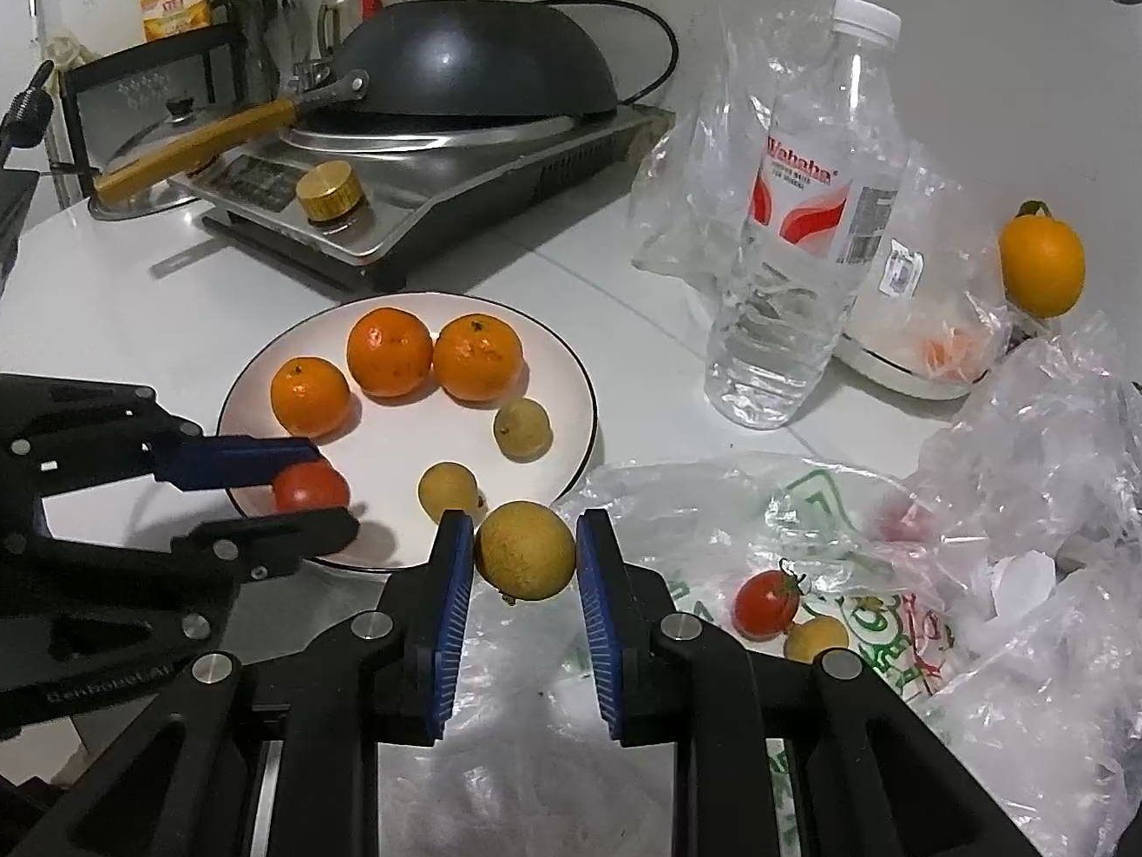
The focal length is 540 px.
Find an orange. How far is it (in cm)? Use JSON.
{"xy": [388, 346], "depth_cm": 25.1}
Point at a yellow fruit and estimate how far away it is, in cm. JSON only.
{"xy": [528, 558], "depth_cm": 11.5}
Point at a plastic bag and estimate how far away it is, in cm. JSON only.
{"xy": [932, 312], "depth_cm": 26.4}
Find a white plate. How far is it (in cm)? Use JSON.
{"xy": [397, 440], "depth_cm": 25.3}
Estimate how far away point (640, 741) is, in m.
0.07
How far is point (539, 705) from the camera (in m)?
0.17
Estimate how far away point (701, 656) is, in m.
0.07
